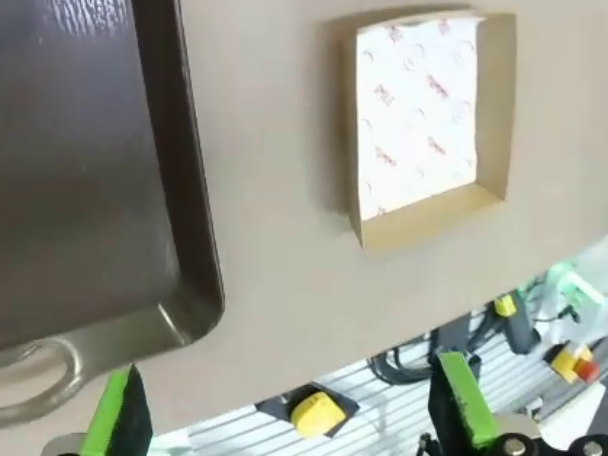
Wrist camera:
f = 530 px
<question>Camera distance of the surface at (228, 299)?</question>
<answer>13.3 in</answer>
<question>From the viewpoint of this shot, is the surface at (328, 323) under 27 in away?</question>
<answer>yes</answer>
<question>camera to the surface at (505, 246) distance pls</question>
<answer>17.9 in</answer>
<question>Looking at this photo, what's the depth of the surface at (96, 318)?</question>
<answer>11.7 in</answer>
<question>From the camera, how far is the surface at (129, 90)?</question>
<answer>9.8 in</answer>
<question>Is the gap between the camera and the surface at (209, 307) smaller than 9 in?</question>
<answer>no</answer>
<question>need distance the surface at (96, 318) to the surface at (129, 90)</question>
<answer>5.4 in</answer>
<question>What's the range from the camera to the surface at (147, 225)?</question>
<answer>11.3 in</answer>
